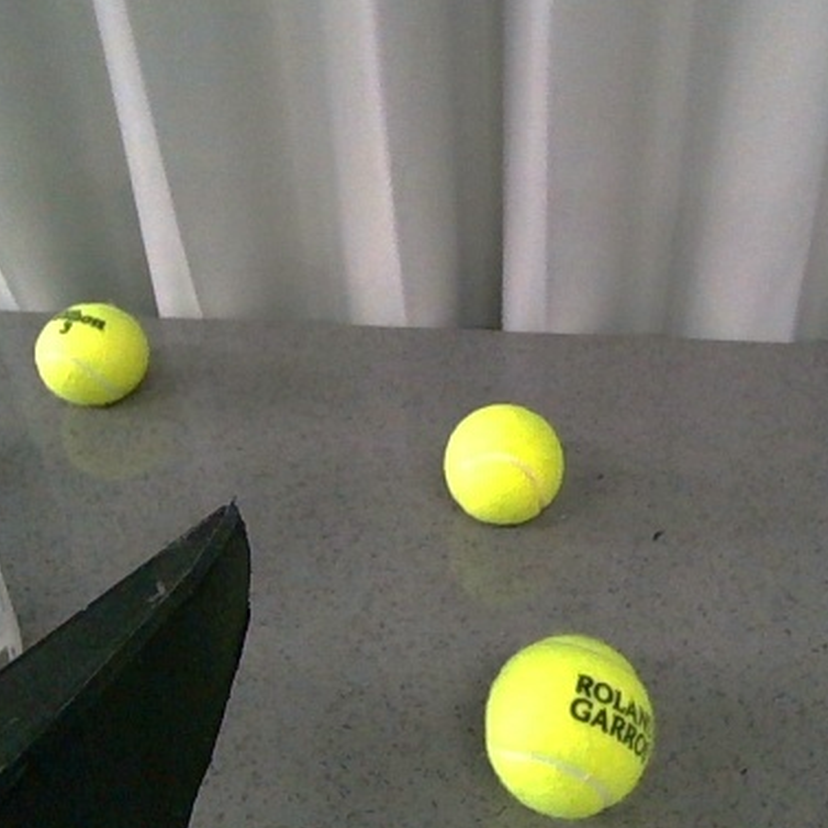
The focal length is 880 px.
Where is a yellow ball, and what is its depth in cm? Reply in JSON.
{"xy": [567, 719], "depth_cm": 32.5}
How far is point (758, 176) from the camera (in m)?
0.64
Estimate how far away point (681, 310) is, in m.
0.73
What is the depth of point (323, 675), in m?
0.41
